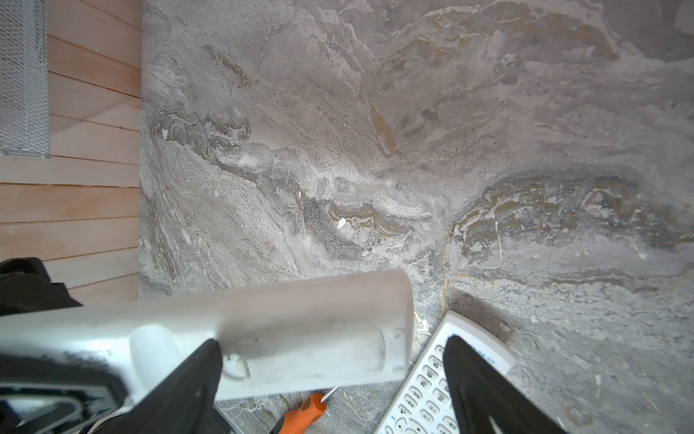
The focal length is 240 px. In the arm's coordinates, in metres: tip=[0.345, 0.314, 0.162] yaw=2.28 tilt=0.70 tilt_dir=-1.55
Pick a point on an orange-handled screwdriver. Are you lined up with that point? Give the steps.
Orange-handled screwdriver: pixel (307, 413)
Where the gripper would land, going straight down: (329, 350)
Offset right in the picture ≈ -0.109 m
Offset up in the picture ≈ -0.164 m
Picture right, in the arm's axes = (cos(yaw), sin(yaw)) = (cos(2.28), sin(2.28)) = (-0.651, 0.759)
Picture up, in the arm's axes = (-sin(yaw), cos(yaw)) = (-0.759, -0.651)
Move = offset right * picture right + offset up * picture up = -0.109 * (-0.651, 0.759) + (-0.164) * (-0.759, -0.651) = (0.195, 0.024) m
New position = tip + move = (0.345, 0.314) + (0.195, 0.024) = (0.540, 0.338) m
Distance to move = sqrt(0.195^2 + 0.024^2) = 0.196 m
Lined up (within 0.02 m)? 0.196 >= 0.02, so no
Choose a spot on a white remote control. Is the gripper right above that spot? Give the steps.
White remote control: pixel (420, 412)
Where the gripper would land, going straight down: (329, 350)
Offset right in the picture ≈ 0.010 m
Offset up in the picture ≈ -0.108 m
Picture right, in the arm's axes = (cos(yaw), sin(yaw)) = (cos(2.28), sin(2.28)) = (-0.651, 0.759)
Picture up, in the arm's axes = (-sin(yaw), cos(yaw)) = (-0.759, -0.651)
Move = offset right * picture right + offset up * picture up = 0.010 * (-0.651, 0.759) + (-0.108) * (-0.759, -0.651) = (0.075, 0.078) m
New position = tip + move = (0.345, 0.314) + (0.075, 0.078) = (0.420, 0.392) m
Distance to move = sqrt(0.075^2 + 0.078^2) = 0.108 m
Lined up (within 0.02 m)? 0.108 >= 0.02, so no
